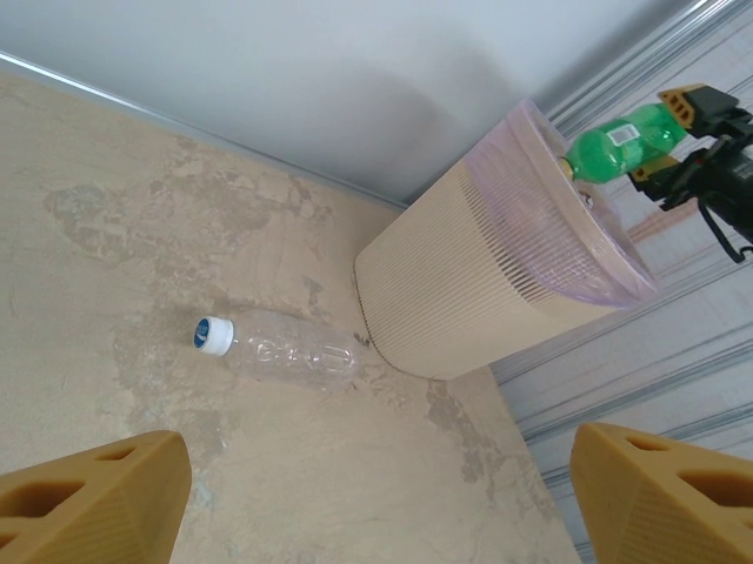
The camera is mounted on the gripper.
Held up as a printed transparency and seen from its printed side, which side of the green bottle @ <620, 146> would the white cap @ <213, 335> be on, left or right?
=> left
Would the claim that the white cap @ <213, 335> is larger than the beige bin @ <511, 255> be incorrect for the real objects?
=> yes
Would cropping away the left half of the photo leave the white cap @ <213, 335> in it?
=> no
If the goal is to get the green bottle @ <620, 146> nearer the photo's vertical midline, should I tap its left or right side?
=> right
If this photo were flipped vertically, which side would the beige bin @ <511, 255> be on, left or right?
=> right
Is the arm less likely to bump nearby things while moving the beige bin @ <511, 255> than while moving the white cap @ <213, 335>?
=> no
